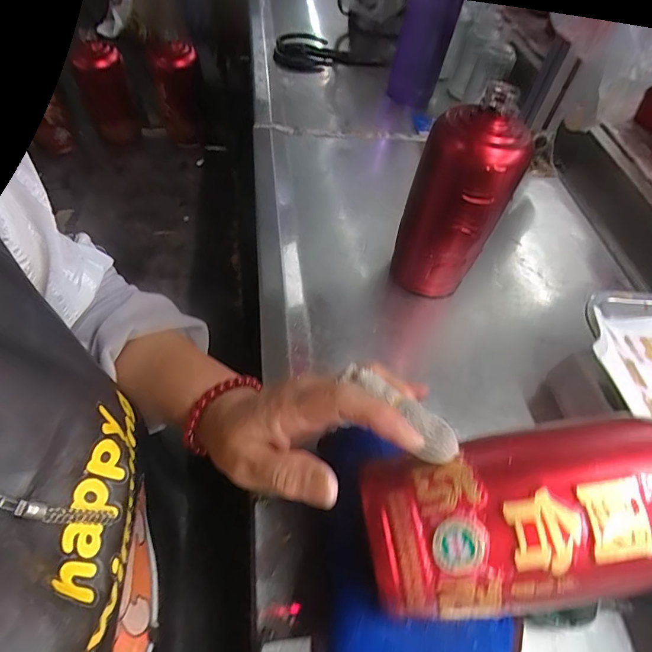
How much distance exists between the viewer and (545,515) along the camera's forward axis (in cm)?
19.4

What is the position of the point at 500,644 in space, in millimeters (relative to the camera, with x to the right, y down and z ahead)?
(93, 170, 233)

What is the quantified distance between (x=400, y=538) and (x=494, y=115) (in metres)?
0.307

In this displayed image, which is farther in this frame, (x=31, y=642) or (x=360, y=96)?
(x=360, y=96)

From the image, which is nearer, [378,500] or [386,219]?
[378,500]

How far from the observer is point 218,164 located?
0.868 m

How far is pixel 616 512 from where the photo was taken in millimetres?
192

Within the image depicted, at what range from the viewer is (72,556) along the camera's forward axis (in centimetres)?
19.0

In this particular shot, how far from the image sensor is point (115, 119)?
0.838 metres

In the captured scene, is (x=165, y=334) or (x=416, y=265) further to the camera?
(x=416, y=265)

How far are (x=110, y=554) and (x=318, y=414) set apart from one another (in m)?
0.116

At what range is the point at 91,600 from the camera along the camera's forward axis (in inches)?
7.25

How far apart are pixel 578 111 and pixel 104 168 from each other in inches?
30.83

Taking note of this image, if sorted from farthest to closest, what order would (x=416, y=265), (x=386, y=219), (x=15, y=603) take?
1. (x=386, y=219)
2. (x=416, y=265)
3. (x=15, y=603)

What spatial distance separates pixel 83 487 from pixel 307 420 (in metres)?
0.112

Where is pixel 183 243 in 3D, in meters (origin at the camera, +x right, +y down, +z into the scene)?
(-0.232, -0.134, 0.706)

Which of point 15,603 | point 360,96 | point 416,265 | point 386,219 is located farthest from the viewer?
point 360,96

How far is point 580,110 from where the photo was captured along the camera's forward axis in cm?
52.7

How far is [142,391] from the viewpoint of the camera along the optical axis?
0.311 meters

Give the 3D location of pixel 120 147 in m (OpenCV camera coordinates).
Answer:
(-0.399, -0.347, 0.845)

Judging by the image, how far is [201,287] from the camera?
2.213ft

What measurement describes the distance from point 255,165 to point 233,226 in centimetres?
22.8

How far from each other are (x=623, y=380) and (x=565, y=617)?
0.169 m
